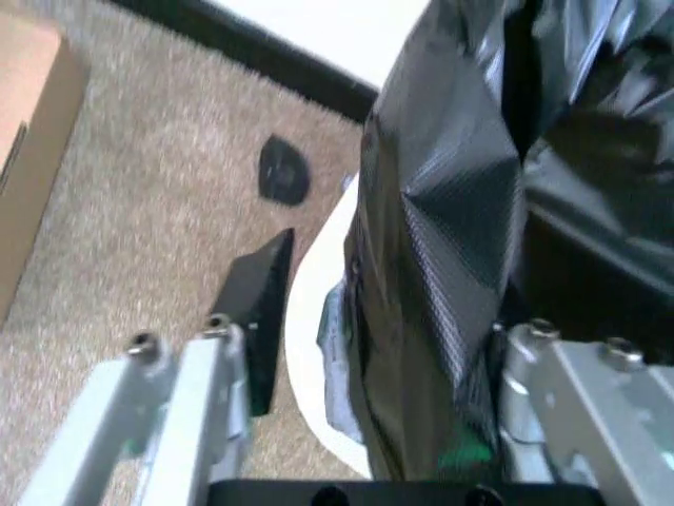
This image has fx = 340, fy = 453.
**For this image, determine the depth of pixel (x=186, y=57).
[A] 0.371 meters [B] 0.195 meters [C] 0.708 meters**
[A] 0.371 meters

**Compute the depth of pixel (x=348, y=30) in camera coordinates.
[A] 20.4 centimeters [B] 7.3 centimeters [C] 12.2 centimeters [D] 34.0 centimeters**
[D] 34.0 centimeters

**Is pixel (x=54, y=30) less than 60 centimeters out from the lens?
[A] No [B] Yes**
[B] Yes

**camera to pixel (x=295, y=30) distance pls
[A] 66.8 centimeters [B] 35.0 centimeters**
[B] 35.0 centimeters

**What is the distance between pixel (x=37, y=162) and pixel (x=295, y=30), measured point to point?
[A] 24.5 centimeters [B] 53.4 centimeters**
[A] 24.5 centimeters

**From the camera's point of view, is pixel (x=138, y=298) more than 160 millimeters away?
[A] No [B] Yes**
[B] Yes

